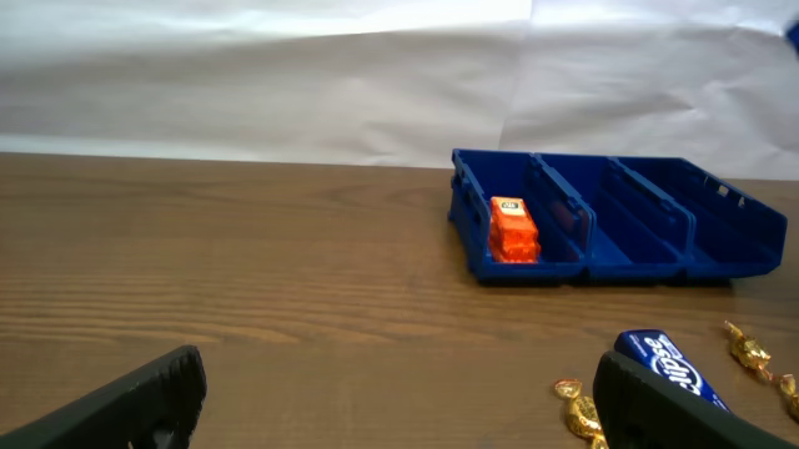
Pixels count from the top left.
Q: how far are the fingertips from the orange candy @ (514,247)?
33.4 cm
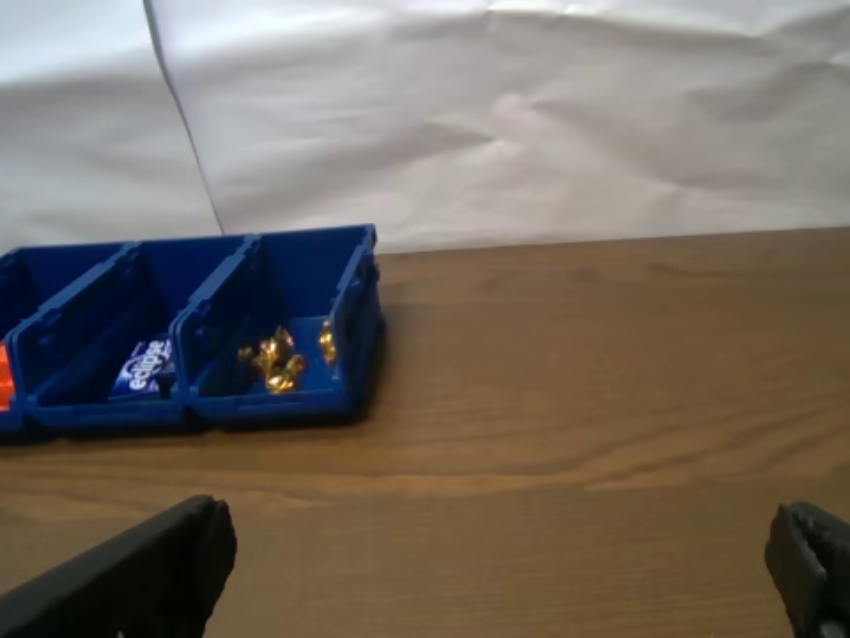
Q: how far are the fingertips from the blue three-compartment tray @ (73,302)?
41.5 cm
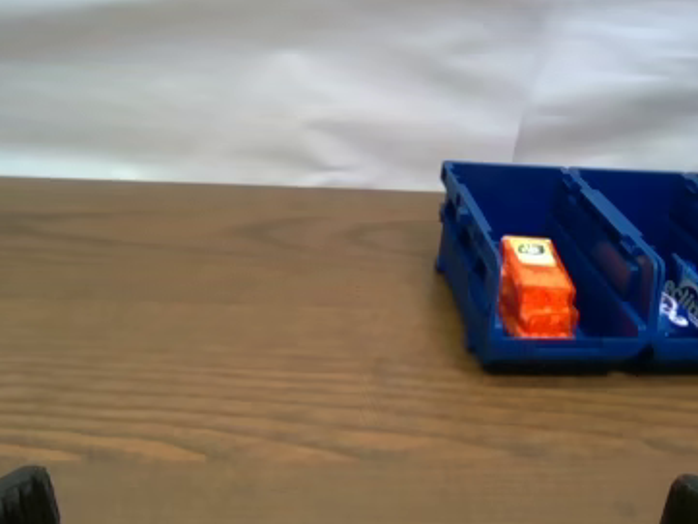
Q: how far are the fingertips from the orange candy @ (538,314)?
33.4 cm
